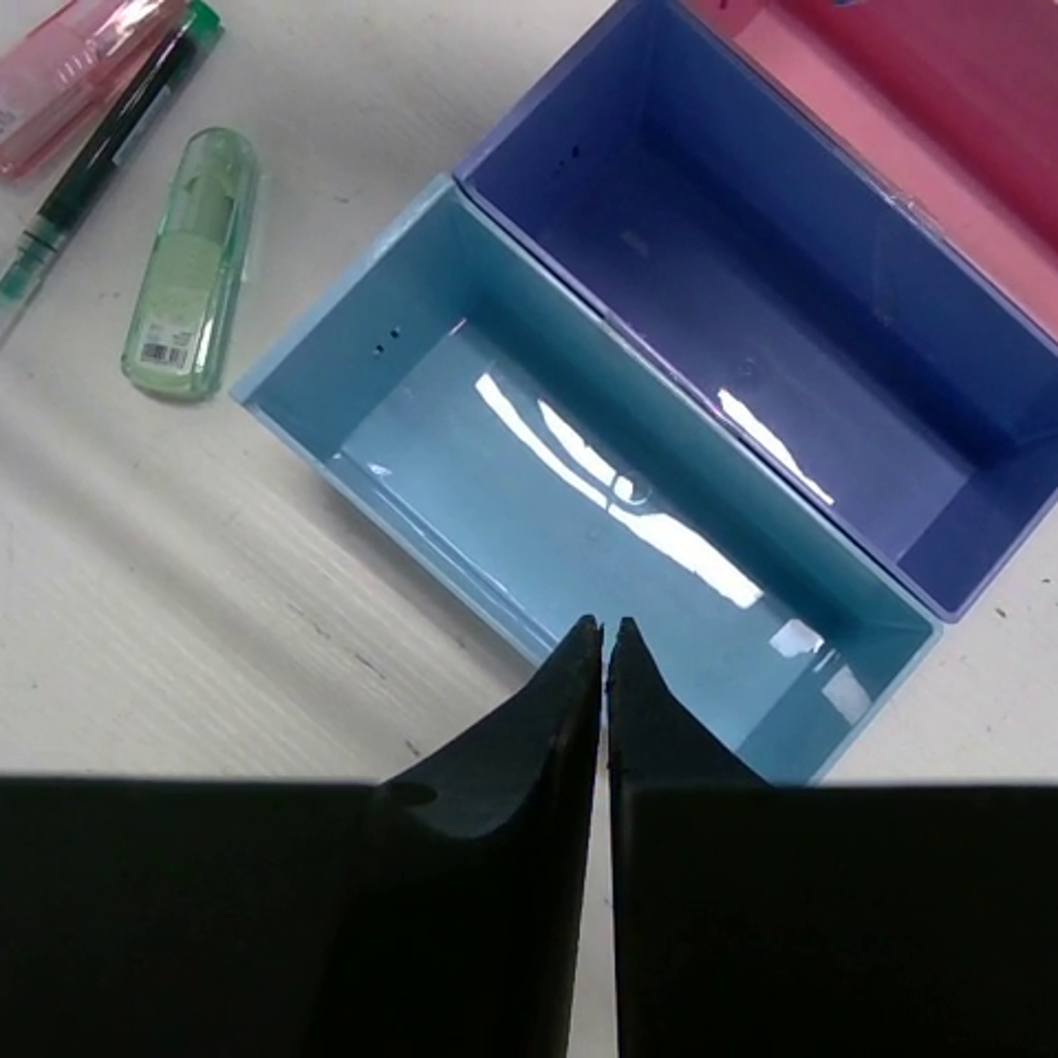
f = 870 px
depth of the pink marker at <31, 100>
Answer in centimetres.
26.2 cm
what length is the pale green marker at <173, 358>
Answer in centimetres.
8.7 cm
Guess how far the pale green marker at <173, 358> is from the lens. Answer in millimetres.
261 mm
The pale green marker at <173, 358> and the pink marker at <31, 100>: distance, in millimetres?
91 mm
